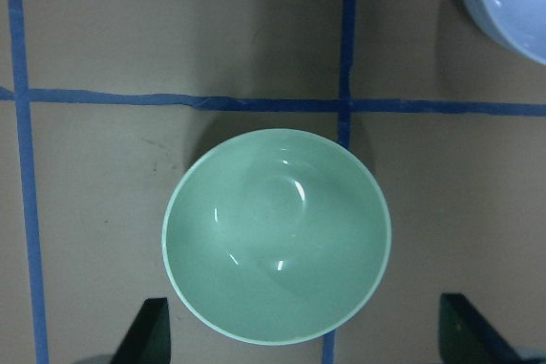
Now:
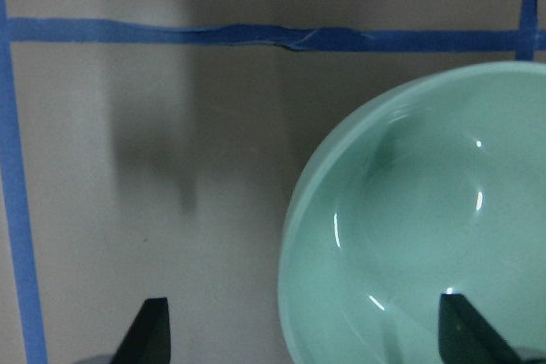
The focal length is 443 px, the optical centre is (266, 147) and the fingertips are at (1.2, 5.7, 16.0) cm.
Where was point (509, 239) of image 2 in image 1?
[320, 226]
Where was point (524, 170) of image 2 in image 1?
[334, 185]
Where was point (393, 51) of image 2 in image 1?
[256, 110]
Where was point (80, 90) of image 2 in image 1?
[69, 130]
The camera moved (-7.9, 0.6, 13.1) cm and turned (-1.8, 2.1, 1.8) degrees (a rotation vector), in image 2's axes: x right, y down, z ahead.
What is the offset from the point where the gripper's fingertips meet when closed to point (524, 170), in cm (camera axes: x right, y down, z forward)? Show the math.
Same point in image 1: (334, 185)
Lens distortion: small
Corrected for the turn = (334, 185) rotated by (1.8, -2.1, -1.8) degrees = (318, 169)
Shift in x = 318 - 524 = -206 px
Pixels from centre = 318 - 266 = 52 px
Depth = (focal length * move right - pixels from centre * move ahead) / shift = (443 * (-7.9) - 52 * 13.1) / (-206) = (-3499.7 - 681.2) / (-206) = -4180.9 / (-206) = 20.3 cm
Right of the camera = (x - centre x) * depth / focal length = (524 - 266) * 20.3 / 443 = 11.8 cm
Down from the camera = (y - centre y) * depth / focal length = (170 - 147) * 20.3 / 443 = 1.1 cm
From the fingertips = (right, down, depth) - fingertips = (11.8, 1.1, 20.3) - (1.2, 5.7, 16.0) = (10.6, -4.6, 4.3) cm
Would closing now pinch that exact spot? no
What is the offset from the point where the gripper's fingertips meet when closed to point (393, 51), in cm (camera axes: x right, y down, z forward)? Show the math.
Same point in image 1: (256, 110)
Lens distortion: small
Corrected for the turn = (256, 110) rotated by (1.8, -2.1, -1.8) degrees = (238, 96)
Shift in x = 238 - 393 = -155 px
Pixels from centre = 238 - 266 = -28 px
Depth = (focal length * move right - pixels from centre * move ahead) / shift = (443 * (-7.9) - (-28) * 13.1) / (-155) = (-3499.7 - (-366.8)) / (-155) = -3132.9 / (-155) = 20.2 cm
Right of the camera = (x - centre x) * depth / focal length = (393 - 266) * 20.2 / 443 = 5.8 cm
Down from the camera = (y - centre y) * depth / focal length = (51 - 147) * 20.2 / 443 = -4.4 cm
From the fingertips = (right, down, depth) - fingertips = (5.8, -4.4, 20.2) - (1.2, 5.7, 16.0) = (4.6, -10.1, 4.2) cm
Would closing now pinch that exact spot? no
